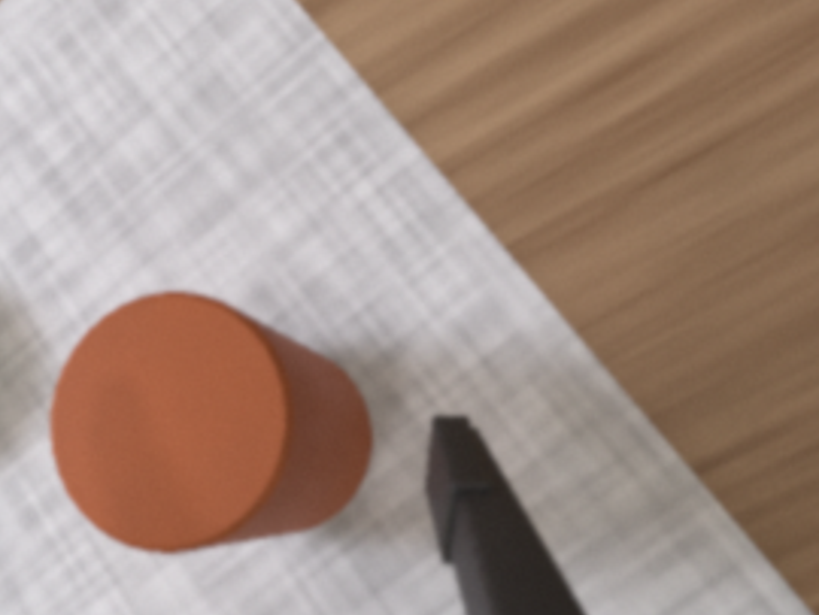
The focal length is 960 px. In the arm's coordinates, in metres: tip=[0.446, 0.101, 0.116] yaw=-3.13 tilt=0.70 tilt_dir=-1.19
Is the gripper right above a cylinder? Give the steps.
Cylinder: at (204, 428)
Where the gripper would land if it went straight down: (266, 457)
Gap right in the image ≈ -0.013 m
Gap up in the image ≈ 0.006 m
Image right, in the arm's axes = (cos(yaw), sin(yaw)) = (cos(-3.13), sin(-3.13)) = (-1.000, -0.012)
Image up, in the arm's axes = (-sin(yaw), cos(yaw)) = (0.012, -1.000)
Move = gap right · image right + gap up · image up = -0.013 · (-1.000, -0.012) + 0.006 · (0.012, -1.000) = (0.013, -0.006) m
New position = tip + move = (0.446, 0.101) + (0.013, -0.006) = (0.459, 0.095) m
Distance to move = √(0.013² + (-0.006)²) = 0.014 m
Lined up (within 0.02 m)? 0.014 < 0.02, so yes
